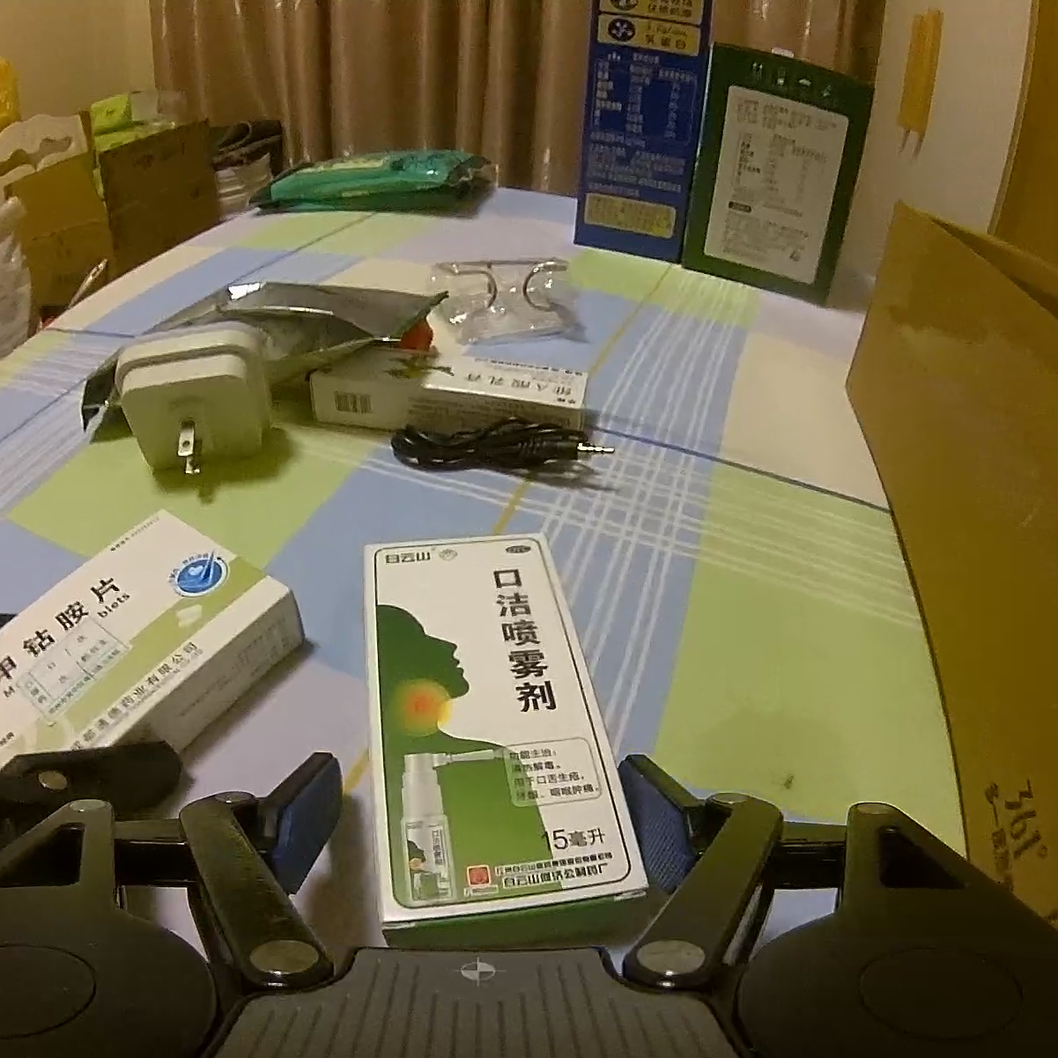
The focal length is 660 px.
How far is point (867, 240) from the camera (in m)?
0.859
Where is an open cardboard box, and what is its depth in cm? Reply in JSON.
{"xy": [1025, 494], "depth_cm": 14.3}
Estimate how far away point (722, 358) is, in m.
0.341
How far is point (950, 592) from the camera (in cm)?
18.9
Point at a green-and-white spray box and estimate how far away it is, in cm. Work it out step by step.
Position in the image: (497, 714)
Edge pixels: (371, 748), (607, 738)
Span in pixels = √((607 - 371)² + (748 - 738)²) = 236 px
Physical span ≈ 5.3 cm
Distance = focal length × physical span / span in pixels = 660 × 5.3 / 236 = 14.8 cm
